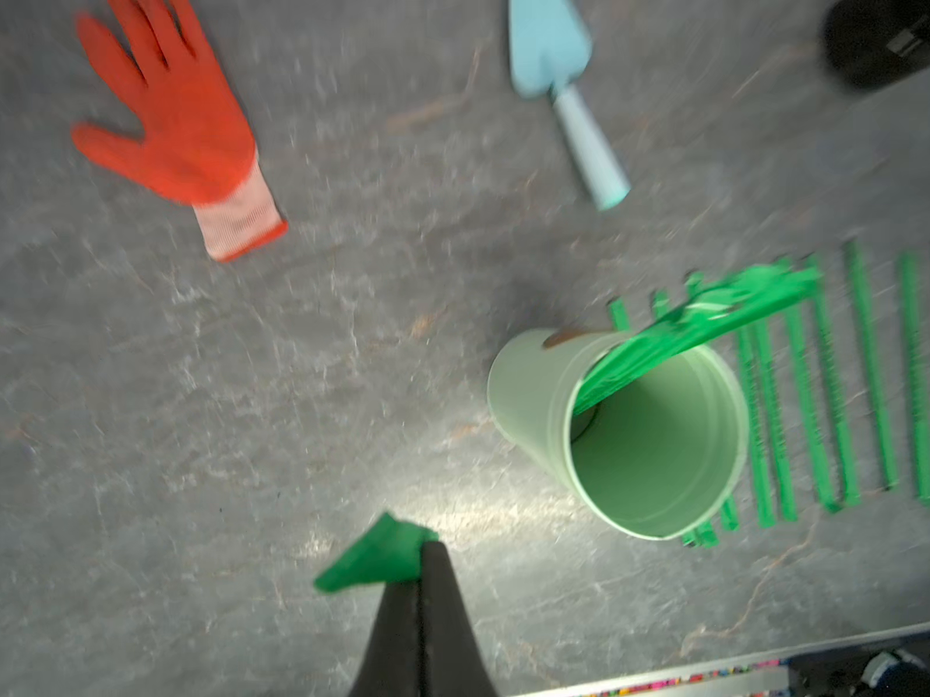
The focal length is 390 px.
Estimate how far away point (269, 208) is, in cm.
34.1
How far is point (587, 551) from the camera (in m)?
0.377
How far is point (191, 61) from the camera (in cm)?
32.5
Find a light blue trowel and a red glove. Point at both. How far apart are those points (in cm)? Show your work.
Light blue trowel: at (551, 42), depth ≈ 34.9 cm
Red glove: at (193, 158), depth ≈ 33.5 cm
Gap in the image plane ≈ 32.6 cm
Depth gap = 34.9 - 33.5 = 1.4 cm
Distance = √(gap in the image plane² + depth gap²) = √(32.6² + 1.4²) = 32.6 cm
